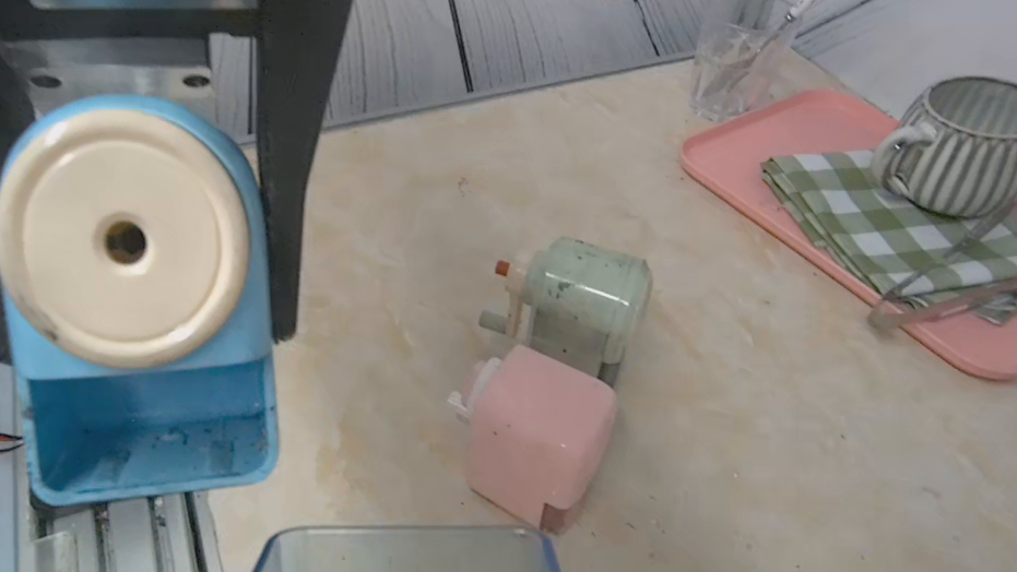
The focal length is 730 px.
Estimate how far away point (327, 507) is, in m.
0.412
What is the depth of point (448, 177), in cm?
60.8
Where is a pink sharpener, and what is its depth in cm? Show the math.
Pixel: (540, 414)
Edges: (493, 501), (555, 361)
Span in pixels = √((555 − 493)² + (501 − 361)²) = 153 px
True span ≈ 8.0 cm
Depth = focal length × true span / span in pixels = 730 × 8.0 / 153 = 38.2 cm
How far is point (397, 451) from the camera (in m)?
0.436
